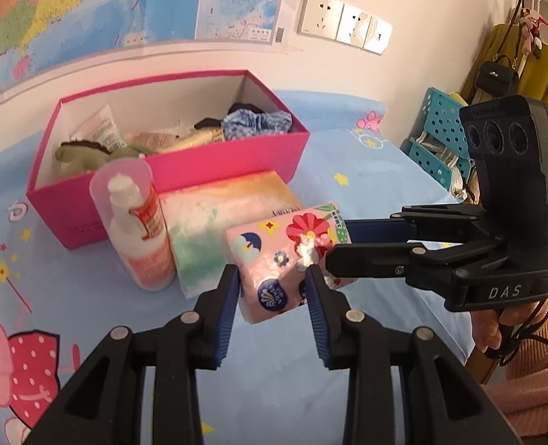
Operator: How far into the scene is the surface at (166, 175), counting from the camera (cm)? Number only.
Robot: 18.7
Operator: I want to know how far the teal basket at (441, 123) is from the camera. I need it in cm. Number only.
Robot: 62.0
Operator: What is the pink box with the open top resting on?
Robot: A blue patterned surface
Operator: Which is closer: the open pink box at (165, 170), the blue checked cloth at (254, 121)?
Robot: open pink box
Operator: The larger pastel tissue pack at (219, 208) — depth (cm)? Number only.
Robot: 19.2
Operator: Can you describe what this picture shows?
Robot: A black gripper is at a small flowered pack on a blue patterned surface, with a bottle, a pastel pack and an open pink box of items nearby.
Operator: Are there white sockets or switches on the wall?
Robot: Yes, there are white sockets or switches on the wall.
